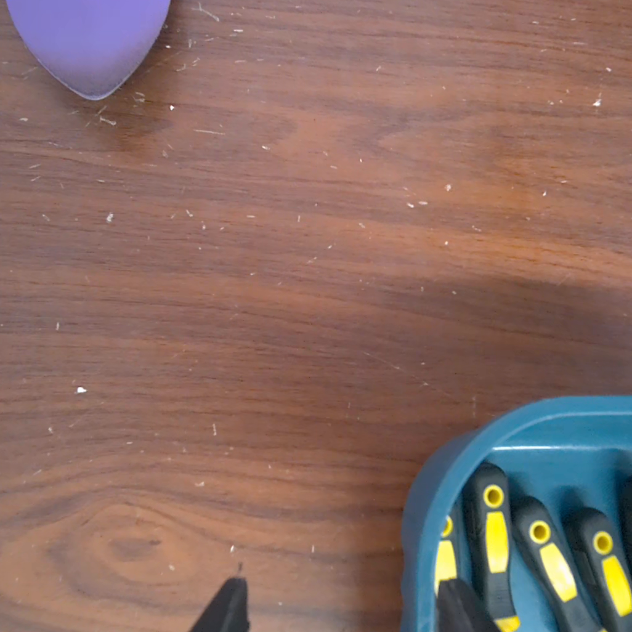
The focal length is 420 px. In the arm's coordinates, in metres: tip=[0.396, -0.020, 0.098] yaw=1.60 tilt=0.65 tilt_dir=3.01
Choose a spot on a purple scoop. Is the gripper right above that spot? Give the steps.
Purple scoop: pixel (87, 21)
Going straight down, the gripper lands at: (314, 515)
Error right in the image ≈ -0.101 m
Error up in the image ≈ 0.197 m
Image right, in the arm's axes = (cos(yaw), sin(yaw)) = (cos(1.60), sin(1.60)) = (-0.029, 1.000)
Image up, in the arm's axes = (-sin(yaw), cos(yaw)) = (-1.000, -0.029)
Move = error right × image right + error up × image up = -0.101 × (-0.029, 1.000) + 0.197 × (-1.000, -0.029) = (-0.194, -0.107) m
New position = tip + move = (0.396, -0.020) + (-0.194, -0.107) = (0.202, -0.127) m
Length of the move = √((-0.194)² + (-0.107)²) = 0.222 m
Lined up (within 0.02 m)? 0.222 ≥ 0.02, so no
